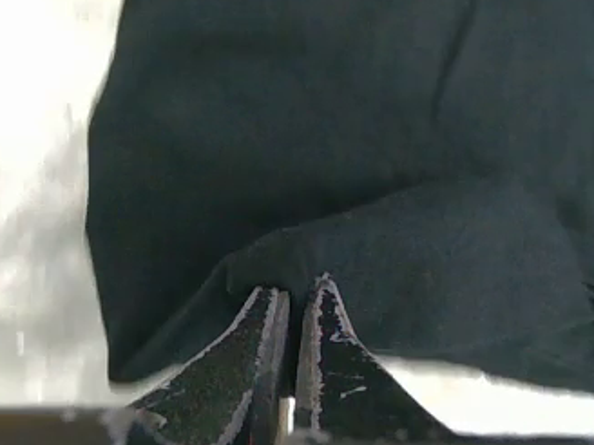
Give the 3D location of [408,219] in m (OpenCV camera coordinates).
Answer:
(0.041, -0.001, 0.261)

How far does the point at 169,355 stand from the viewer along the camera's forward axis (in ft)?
0.77

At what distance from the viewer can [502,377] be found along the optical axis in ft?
1.01

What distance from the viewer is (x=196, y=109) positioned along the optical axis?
0.24 metres

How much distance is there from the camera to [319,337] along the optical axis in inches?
4.19

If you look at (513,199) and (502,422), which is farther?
(502,422)

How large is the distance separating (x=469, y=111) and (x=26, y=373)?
19.3cm

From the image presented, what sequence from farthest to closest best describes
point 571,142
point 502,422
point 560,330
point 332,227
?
point 502,422
point 571,142
point 560,330
point 332,227

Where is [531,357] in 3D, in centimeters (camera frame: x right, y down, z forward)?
(9.8, 5.6, 29.1)

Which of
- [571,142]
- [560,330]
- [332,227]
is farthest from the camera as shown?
[571,142]

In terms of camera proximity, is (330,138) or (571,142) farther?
(571,142)

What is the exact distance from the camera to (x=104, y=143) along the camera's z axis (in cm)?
22.9

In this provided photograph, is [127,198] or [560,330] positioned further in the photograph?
[560,330]

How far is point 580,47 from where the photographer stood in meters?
0.31

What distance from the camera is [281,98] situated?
25.1 cm

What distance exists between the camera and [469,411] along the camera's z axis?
13.19 inches

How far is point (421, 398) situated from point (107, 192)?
17.1cm

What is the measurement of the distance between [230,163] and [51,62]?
0.07 metres

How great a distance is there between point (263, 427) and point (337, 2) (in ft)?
0.67

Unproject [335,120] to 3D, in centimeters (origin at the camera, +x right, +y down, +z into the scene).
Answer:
(1.5, -3.8, 26.2)

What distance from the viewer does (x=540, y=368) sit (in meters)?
0.29

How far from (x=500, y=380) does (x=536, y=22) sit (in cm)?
15.6
